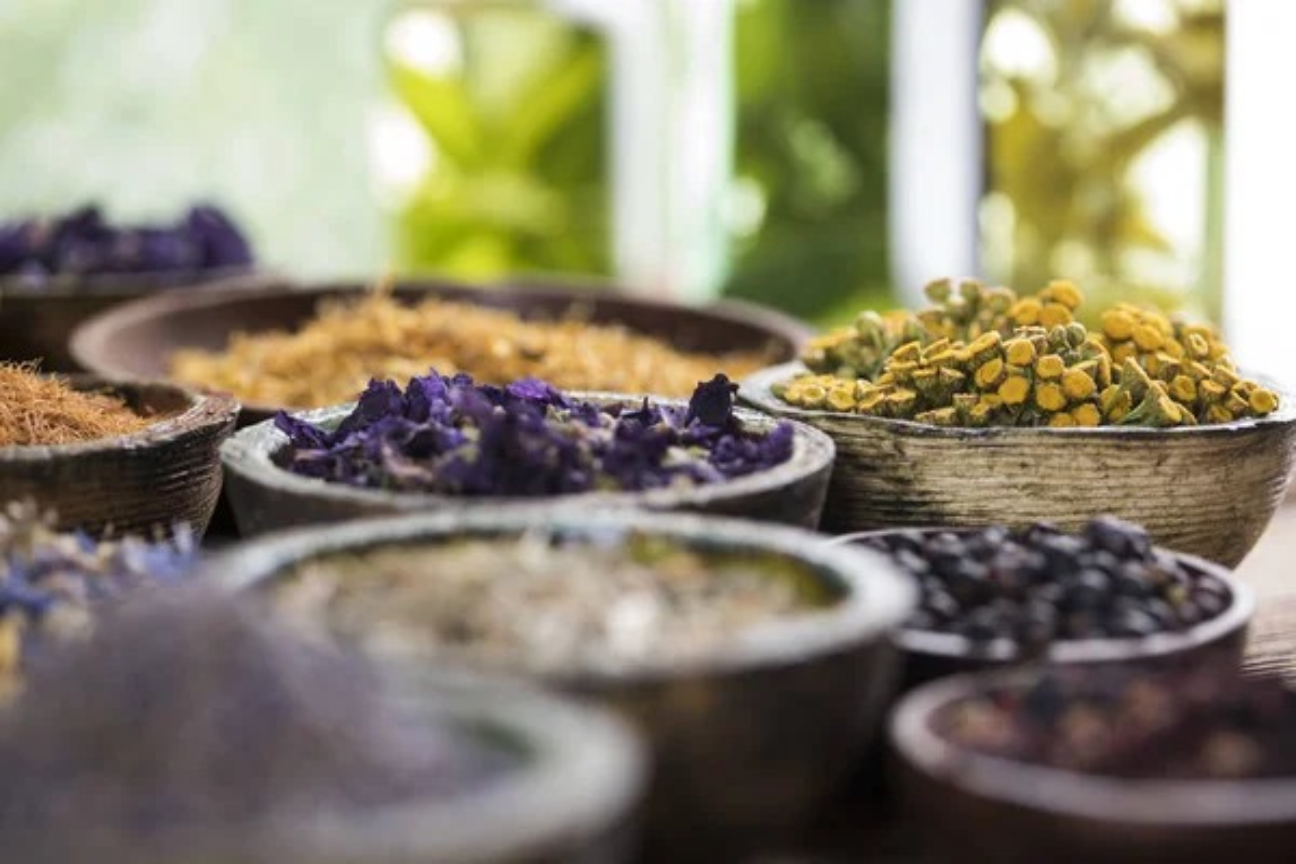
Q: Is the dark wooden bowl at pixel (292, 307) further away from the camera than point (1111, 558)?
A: yes
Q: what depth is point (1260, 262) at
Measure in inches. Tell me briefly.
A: 32 inches or so.
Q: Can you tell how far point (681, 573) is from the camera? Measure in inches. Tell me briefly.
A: Looks like 15 inches.
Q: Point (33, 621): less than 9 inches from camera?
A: no
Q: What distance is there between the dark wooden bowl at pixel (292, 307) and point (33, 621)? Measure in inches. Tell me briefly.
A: Approximately 10 inches.
